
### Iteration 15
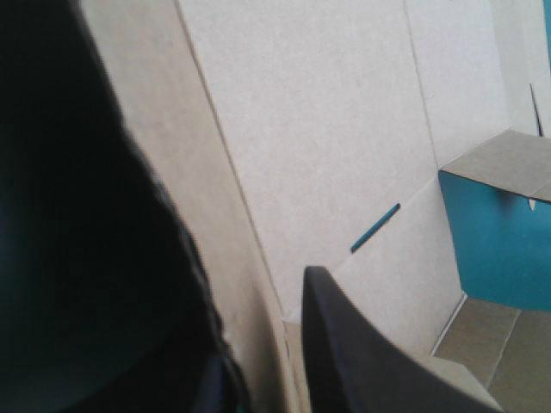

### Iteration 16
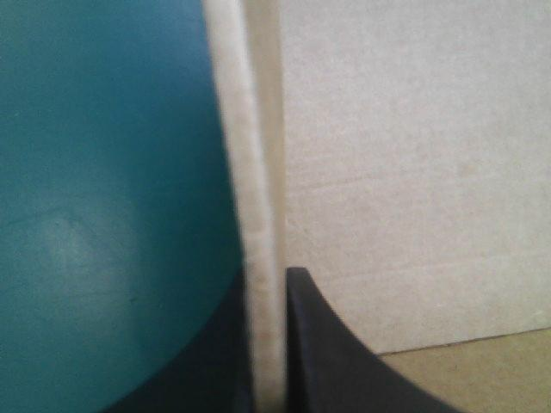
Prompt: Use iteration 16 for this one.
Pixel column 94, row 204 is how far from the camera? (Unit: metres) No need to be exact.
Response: About 0.15 m.

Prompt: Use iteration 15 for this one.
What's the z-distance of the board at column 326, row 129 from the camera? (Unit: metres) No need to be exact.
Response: About 0.22 m.

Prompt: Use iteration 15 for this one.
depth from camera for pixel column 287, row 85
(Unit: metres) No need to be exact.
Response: About 0.20 m.

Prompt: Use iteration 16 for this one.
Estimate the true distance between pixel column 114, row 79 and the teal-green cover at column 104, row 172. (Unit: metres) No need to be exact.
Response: About 0.03 m.

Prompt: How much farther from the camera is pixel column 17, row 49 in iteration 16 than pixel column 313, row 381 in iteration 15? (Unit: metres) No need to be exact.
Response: 0.04 m.

